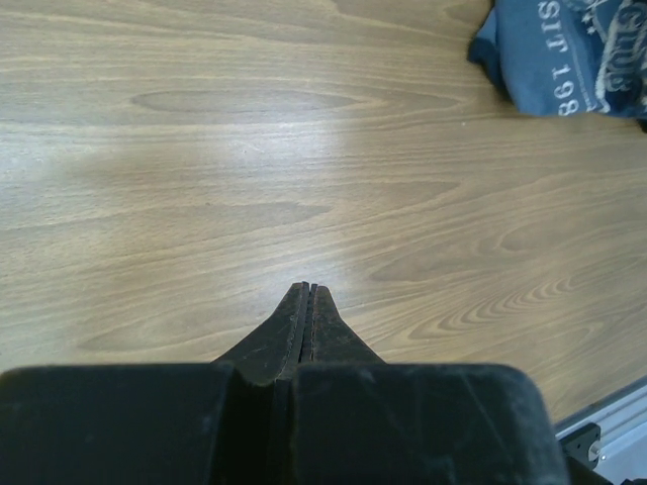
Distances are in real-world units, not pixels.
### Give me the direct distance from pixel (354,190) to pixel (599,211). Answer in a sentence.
The straight-line distance between pixel (354,190) and pixel (599,211) is 343 mm.

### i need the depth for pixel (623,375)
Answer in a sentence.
The distance from the camera to pixel (623,375) is 567 mm.

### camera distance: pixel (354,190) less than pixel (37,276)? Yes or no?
no

